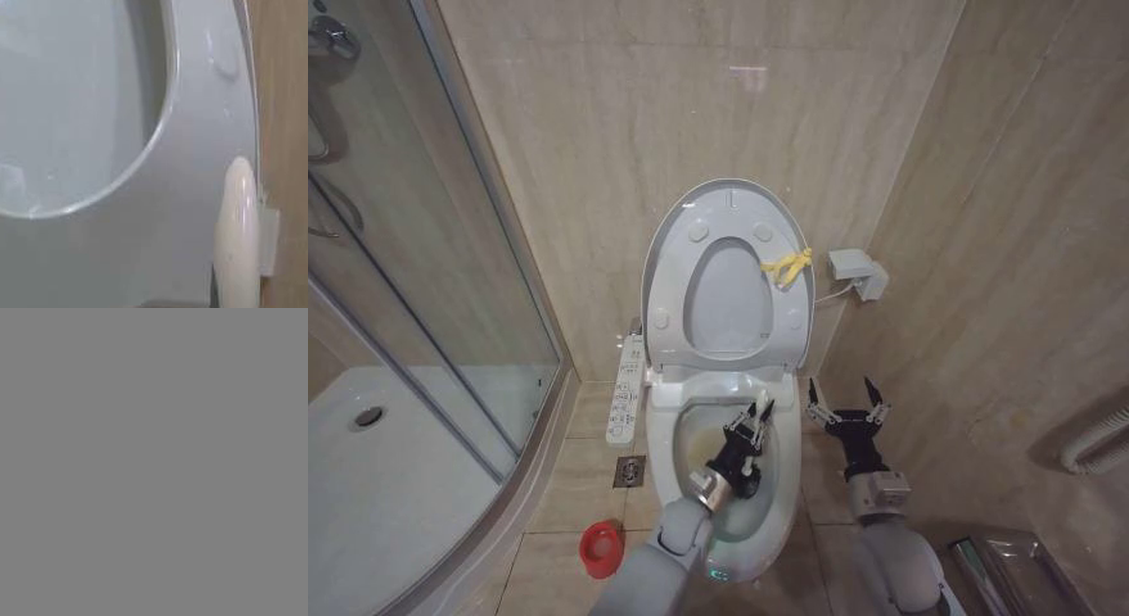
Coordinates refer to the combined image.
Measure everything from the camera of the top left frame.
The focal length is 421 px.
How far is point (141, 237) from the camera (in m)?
0.28
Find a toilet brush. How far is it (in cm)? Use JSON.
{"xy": [236, 267], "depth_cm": 16.8}
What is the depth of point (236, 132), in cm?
32.8
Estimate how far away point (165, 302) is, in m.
0.31
